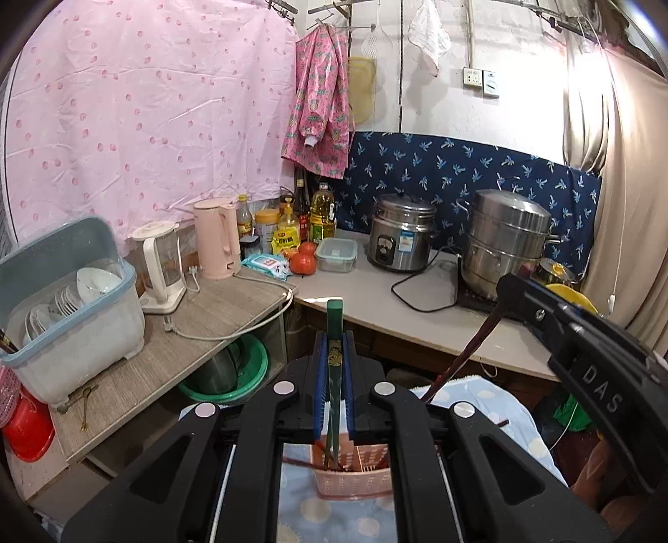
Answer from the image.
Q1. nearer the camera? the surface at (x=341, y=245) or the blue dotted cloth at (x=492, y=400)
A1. Closer: the blue dotted cloth at (x=492, y=400)

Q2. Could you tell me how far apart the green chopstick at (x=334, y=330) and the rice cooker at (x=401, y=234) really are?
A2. Roughly 795 mm in a straight line.

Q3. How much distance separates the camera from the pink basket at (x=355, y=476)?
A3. 235 mm, roughly.

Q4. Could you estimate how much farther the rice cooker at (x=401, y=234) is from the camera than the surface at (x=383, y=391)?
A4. The gap is 785 mm.

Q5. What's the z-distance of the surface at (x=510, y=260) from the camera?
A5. 614 mm.

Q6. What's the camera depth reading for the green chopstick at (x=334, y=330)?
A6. The camera is 114 mm from the green chopstick at (x=334, y=330).

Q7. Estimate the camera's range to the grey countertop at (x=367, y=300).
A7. Approximately 777 mm.

